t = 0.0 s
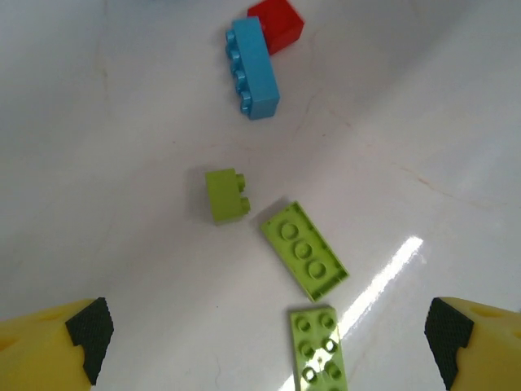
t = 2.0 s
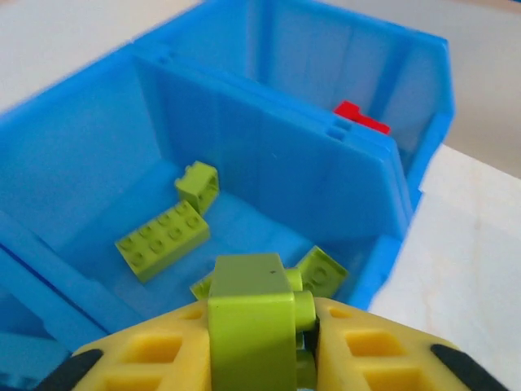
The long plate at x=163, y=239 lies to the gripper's left.
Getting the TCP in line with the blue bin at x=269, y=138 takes 3 mm right and 13 mm up.
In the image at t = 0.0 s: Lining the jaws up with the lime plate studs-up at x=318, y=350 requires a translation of 36 mm right and 112 mm down.
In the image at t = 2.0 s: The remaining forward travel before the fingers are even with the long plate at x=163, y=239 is 134 mm.
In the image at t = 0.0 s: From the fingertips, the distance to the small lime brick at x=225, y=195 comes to 115 mm.
